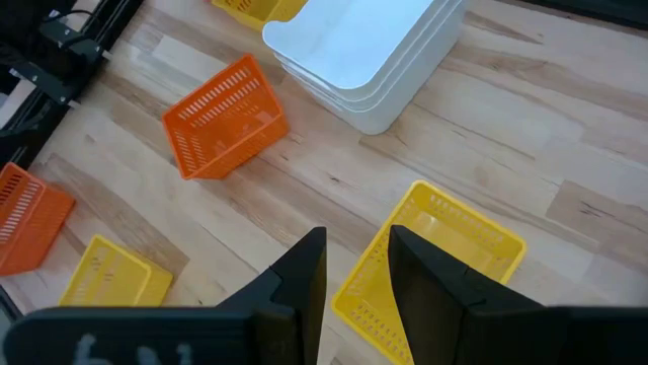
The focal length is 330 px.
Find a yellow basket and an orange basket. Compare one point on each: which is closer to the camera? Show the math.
Yellow basket: pixel (471, 237), depth ≈ 34.0 cm
Orange basket: pixel (226, 122), depth ≈ 47.9 cm
Depths: 34.0 < 47.9
Closer: yellow basket
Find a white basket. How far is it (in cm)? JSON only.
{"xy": [372, 120], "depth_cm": 37.1}
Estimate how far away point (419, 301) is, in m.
0.079
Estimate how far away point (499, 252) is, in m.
0.318
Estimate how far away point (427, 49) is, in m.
0.355
